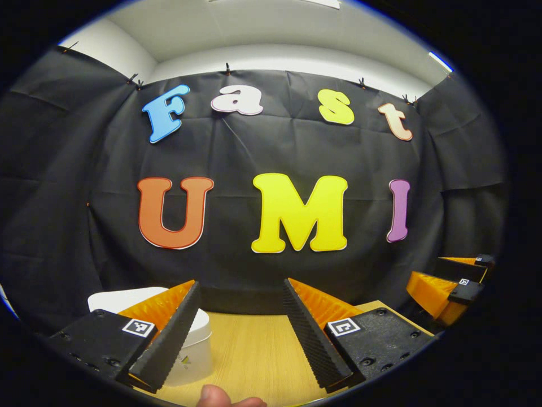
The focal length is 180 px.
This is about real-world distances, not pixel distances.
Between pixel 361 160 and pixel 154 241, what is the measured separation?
0.887m

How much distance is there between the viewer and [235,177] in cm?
61.5

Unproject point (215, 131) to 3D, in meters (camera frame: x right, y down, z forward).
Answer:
(-0.210, -0.326, 0.643)

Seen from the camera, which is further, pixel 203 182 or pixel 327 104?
pixel 327 104

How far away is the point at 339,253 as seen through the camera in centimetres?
59.5

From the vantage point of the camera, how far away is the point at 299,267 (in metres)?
0.577

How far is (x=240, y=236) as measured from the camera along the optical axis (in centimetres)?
58.0

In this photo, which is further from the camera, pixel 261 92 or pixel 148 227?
pixel 261 92

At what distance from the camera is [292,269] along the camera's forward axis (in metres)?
0.574

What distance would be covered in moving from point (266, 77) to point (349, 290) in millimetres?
1162

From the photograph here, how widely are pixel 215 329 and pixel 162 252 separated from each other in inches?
14.82

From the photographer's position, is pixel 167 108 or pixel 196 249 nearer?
pixel 196 249

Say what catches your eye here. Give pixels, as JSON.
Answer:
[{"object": "wooden table", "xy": [252, 350]}, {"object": "white desktop bin", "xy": [195, 353]}]

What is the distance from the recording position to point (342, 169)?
2.140 ft

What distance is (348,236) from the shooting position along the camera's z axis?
61.2cm

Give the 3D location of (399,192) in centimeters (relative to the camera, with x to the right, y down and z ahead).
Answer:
(56.2, -5.8, 63.9)

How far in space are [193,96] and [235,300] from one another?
1.016 m

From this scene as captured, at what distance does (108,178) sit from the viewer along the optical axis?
1.698 ft
